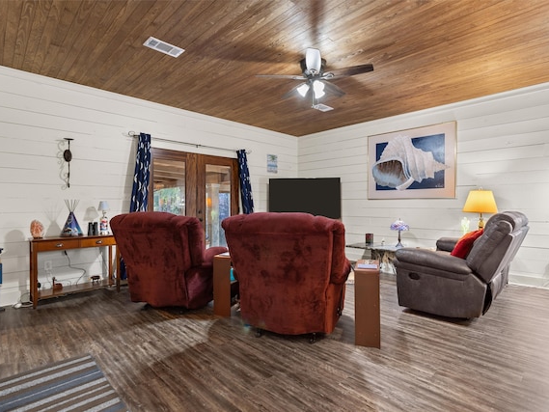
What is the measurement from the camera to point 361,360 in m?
2.30

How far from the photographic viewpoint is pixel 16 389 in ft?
6.63

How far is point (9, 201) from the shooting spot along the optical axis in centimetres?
366

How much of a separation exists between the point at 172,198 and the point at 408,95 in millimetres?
3866

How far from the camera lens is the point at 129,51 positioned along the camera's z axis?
10.7ft

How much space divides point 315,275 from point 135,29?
2.66 m

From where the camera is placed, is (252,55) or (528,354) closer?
(528,354)

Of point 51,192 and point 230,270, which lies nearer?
point 230,270

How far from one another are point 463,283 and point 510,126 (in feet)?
8.75

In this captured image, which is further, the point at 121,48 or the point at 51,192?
the point at 51,192

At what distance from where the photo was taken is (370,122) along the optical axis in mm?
5715

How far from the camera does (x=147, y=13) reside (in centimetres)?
262

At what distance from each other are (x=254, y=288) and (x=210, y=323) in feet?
2.21

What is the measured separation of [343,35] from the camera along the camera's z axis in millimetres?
2892

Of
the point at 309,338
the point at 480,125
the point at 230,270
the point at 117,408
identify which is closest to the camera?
the point at 117,408

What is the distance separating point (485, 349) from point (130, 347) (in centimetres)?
279

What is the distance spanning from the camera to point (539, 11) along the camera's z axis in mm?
2496

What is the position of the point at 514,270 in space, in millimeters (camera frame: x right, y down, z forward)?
(3283, 883, 4254)

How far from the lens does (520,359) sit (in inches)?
89.1

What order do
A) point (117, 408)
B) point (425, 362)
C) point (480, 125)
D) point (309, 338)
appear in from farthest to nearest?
point (480, 125) > point (309, 338) > point (425, 362) > point (117, 408)

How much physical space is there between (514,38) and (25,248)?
18.3ft

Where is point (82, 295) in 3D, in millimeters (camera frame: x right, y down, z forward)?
(-2373, 1111, 3966)

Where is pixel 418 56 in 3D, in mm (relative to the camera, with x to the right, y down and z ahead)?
(1501, -1559, 3269)
